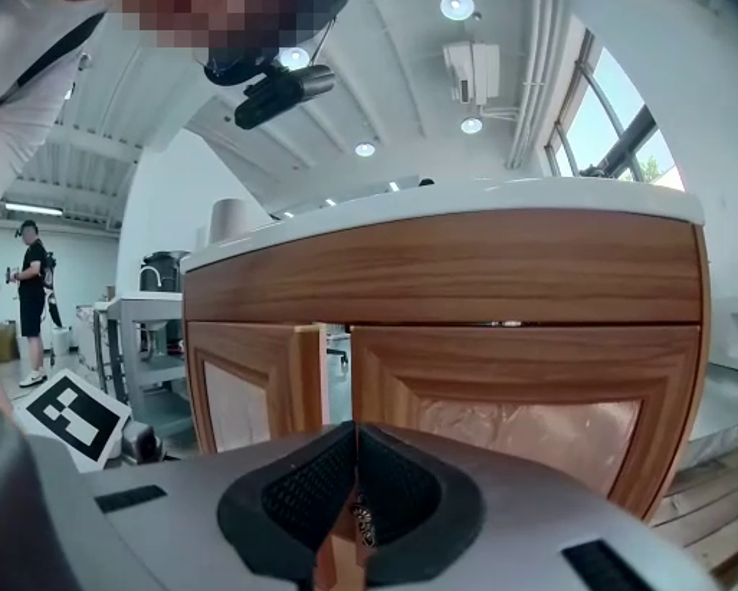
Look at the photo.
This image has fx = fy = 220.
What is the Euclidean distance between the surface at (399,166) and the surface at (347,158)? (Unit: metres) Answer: 1.653 m
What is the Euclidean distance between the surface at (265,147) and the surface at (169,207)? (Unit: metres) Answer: 4.533 m
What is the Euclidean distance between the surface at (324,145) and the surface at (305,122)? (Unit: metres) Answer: 0.962 m
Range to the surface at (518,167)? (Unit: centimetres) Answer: 498.6 cm
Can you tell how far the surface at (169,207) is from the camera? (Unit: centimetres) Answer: 229.4 cm
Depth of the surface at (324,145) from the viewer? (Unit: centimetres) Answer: 589.1 cm
